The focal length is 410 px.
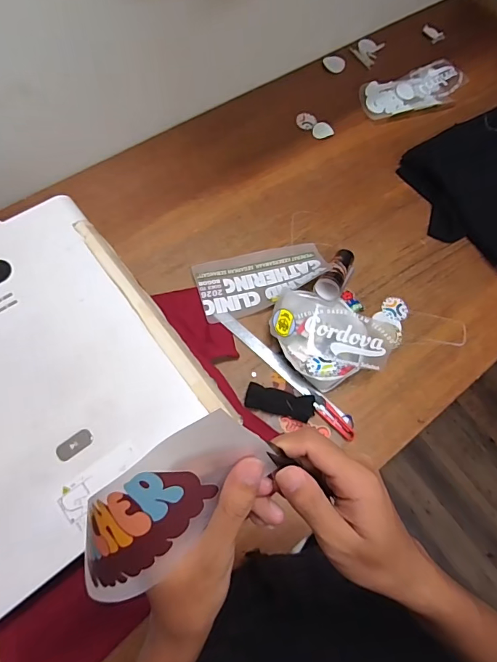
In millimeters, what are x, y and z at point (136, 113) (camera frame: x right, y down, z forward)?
(-272, -526, 991)

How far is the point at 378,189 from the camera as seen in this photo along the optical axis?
99.9 centimetres

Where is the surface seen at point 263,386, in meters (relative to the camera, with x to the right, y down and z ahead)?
(0.029, 0.107, 0.788)

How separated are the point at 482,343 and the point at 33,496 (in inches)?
34.07

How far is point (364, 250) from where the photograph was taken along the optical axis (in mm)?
928

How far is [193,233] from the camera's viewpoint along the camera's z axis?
921mm

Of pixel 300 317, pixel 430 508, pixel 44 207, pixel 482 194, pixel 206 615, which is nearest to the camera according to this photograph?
pixel 206 615

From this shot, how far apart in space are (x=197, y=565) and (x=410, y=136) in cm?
114.5

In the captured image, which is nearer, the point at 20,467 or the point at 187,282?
the point at 20,467

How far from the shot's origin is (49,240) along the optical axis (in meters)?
0.669

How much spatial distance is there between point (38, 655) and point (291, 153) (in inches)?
42.58

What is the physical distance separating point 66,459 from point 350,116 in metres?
1.045

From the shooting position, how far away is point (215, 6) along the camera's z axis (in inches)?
35.88

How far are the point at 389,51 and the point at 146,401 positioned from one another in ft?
4.050

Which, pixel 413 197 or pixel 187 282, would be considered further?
pixel 413 197

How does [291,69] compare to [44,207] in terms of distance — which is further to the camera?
[291,69]

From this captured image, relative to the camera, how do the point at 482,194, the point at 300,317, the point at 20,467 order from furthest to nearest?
the point at 482,194 → the point at 300,317 → the point at 20,467

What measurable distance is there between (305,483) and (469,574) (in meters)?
1.567

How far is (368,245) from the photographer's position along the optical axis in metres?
0.938

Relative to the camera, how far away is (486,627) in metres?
0.293

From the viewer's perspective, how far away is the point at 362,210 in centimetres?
97.0

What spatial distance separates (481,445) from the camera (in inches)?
62.41

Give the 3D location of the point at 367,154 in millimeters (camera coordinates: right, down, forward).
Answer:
(299, -446, 1033)
